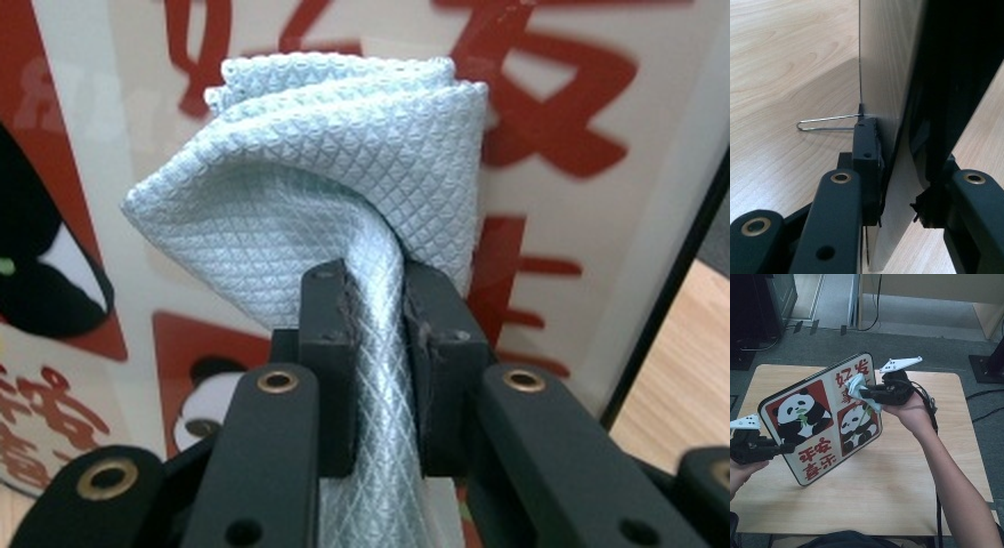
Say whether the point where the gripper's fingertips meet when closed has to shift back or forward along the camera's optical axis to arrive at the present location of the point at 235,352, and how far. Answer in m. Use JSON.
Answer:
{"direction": "forward", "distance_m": 0.041}

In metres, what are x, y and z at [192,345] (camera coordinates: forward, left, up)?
(0.158, 0.056, -0.024)

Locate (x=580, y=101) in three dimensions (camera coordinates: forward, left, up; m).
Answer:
(0.090, -0.038, 0.030)

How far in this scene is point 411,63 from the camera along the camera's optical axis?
0.258 feet

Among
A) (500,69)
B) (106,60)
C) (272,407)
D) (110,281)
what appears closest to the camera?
(272,407)

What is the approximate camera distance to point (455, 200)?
8.6 centimetres

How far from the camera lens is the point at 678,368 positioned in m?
0.324

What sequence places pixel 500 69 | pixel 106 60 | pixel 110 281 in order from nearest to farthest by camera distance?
pixel 500 69 → pixel 106 60 → pixel 110 281

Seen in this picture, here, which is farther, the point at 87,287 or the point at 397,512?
the point at 87,287

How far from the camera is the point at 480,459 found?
0.073 meters

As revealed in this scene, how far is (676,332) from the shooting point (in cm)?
34.0

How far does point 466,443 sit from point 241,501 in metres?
0.040

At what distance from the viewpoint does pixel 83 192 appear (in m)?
0.136

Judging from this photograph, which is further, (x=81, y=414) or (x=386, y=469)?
(x=81, y=414)

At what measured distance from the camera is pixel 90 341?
0.175 m

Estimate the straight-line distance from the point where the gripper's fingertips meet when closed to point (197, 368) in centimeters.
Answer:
8.1

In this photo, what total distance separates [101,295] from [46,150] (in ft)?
0.163

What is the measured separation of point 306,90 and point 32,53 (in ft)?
0.271

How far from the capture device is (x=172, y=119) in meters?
0.115

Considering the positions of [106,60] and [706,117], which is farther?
[106,60]

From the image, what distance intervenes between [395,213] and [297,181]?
0.019 m

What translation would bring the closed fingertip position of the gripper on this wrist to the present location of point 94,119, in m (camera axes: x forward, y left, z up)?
(0.008, 0.069, 0.046)

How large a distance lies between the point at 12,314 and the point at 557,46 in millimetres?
201

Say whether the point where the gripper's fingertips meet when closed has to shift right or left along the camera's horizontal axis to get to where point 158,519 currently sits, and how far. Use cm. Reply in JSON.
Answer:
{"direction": "left", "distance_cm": 2.4}

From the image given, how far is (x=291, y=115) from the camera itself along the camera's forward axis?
0.082m

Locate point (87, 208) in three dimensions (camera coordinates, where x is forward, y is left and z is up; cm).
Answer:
(13.8, 8.1, 1.9)

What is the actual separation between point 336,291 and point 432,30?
1.88 inches
